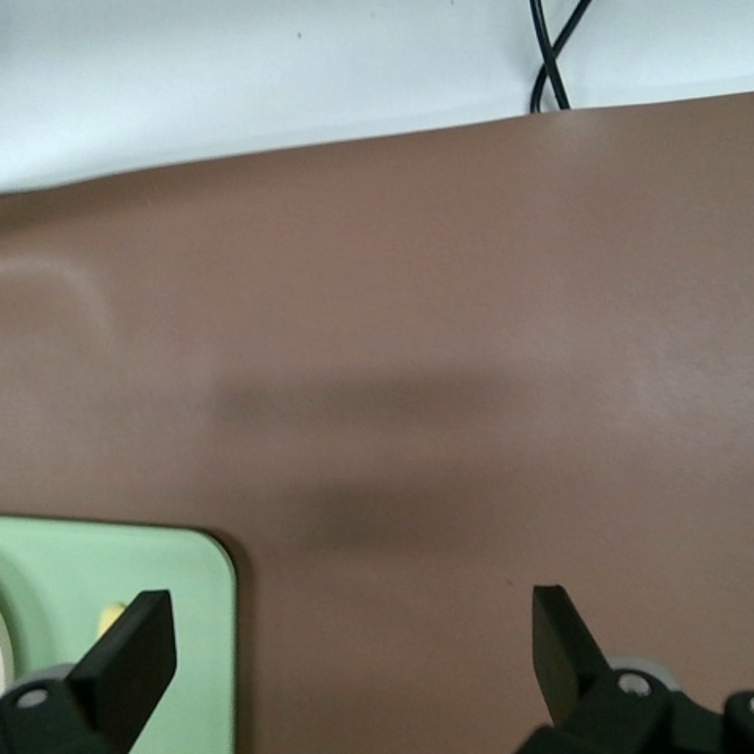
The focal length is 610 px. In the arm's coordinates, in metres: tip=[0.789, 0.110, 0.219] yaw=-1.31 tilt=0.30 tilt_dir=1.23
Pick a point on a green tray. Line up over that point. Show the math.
Green tray: pixel (52, 573)
Going straight down, the gripper lands at: (463, 490)
Error right in the image ≈ -0.300 m
Error up in the image ≈ -0.065 m
Image right, in the arm's axes = (cos(yaw), sin(yaw)) = (cos(-1.31), sin(-1.31)) = (0.258, -0.966)
Image up, in the arm's axes = (-sin(yaw), cos(yaw)) = (0.966, 0.258)
Move = error right × image right + error up × image up = -0.300 × (0.258, -0.966) + (-0.065) × (0.966, 0.258) = (-0.140, 0.273) m
Goal = tip + move = (0.789, 0.110) + (-0.140, 0.273) = (0.649, 0.383) m
Length of the move = √((-0.140)² + 0.273²) = 0.307 m
Lined up before moving (within 0.02 m)? 0.307 ≥ 0.02, so no
